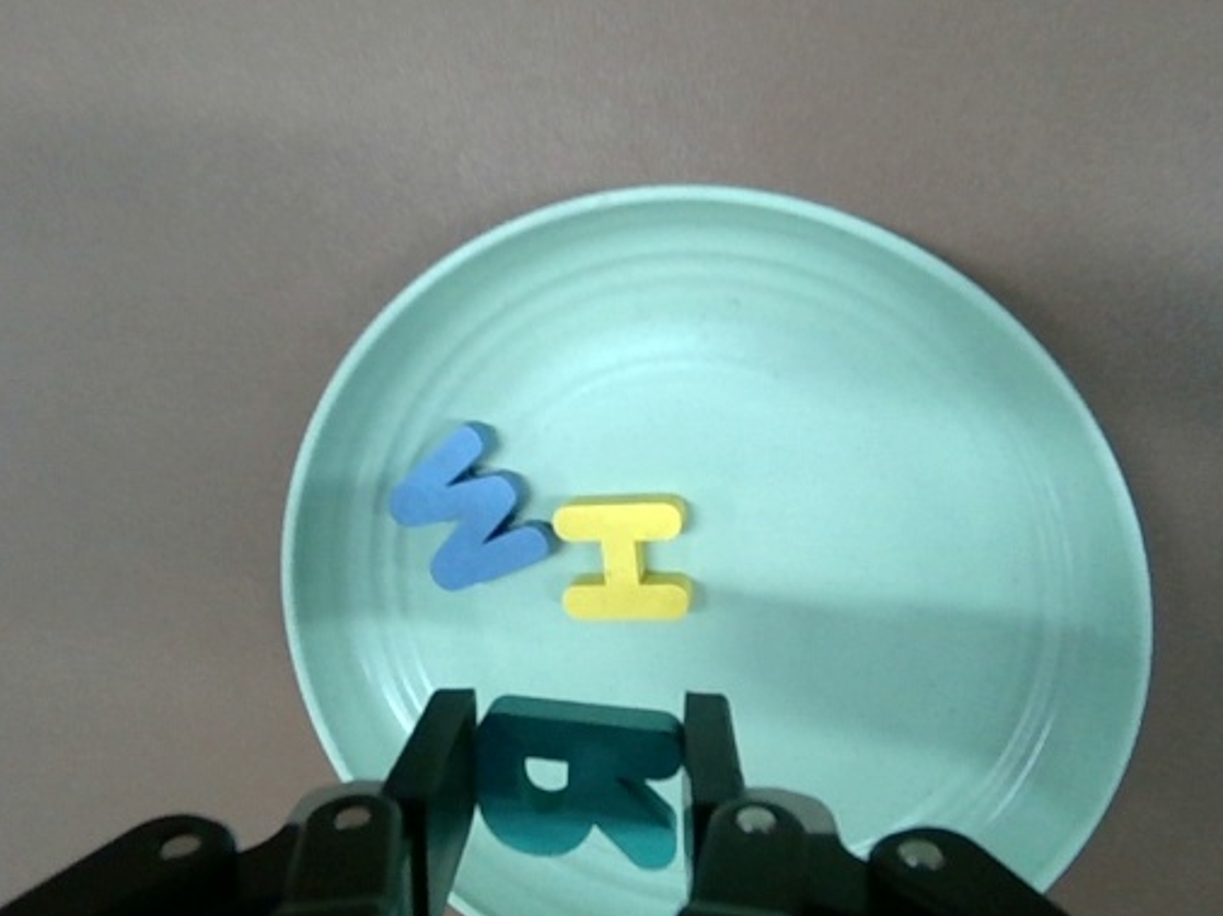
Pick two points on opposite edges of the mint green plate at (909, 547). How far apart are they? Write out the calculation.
Real size ≈ 19.0 cm
Edge pixels: (302, 445), (1147, 578)
Size in pixels = sqrt((1147 - 302)^2 + (578 - 445)^2) = 855 px
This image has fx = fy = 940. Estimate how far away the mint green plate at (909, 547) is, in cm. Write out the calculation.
Distance = focal length * real size / size in pixels = 940 * 19.0 / 855 = 20.9 cm
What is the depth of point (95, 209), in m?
0.252
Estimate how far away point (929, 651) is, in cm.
22.4
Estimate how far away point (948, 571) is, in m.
0.219
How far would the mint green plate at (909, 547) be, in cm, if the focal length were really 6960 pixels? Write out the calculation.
Distance = focal length * real size / size in pixels = 6960 * 19.0 / 855 = 154.7 cm
